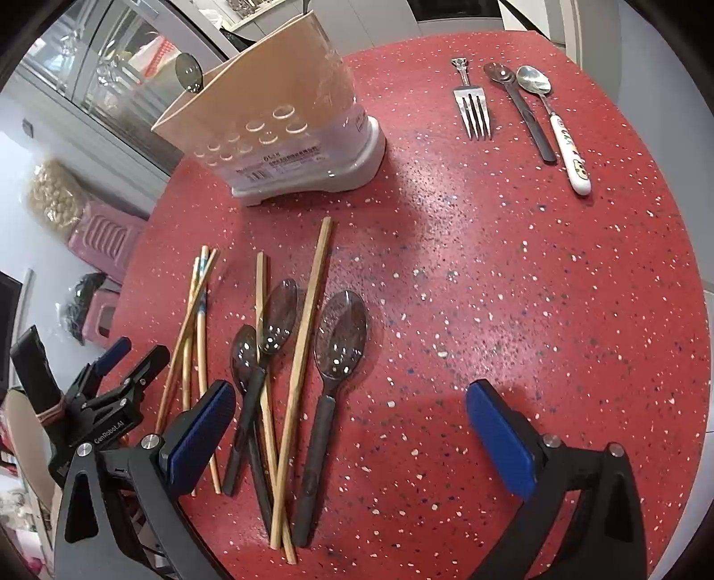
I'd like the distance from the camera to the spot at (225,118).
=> about 0.134 m
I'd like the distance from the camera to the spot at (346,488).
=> about 0.128 m
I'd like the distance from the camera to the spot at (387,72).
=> about 0.254 m
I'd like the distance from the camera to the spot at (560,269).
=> about 0.115 m
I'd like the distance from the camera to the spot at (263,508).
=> about 0.137 m
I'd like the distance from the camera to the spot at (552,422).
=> about 0.096 m
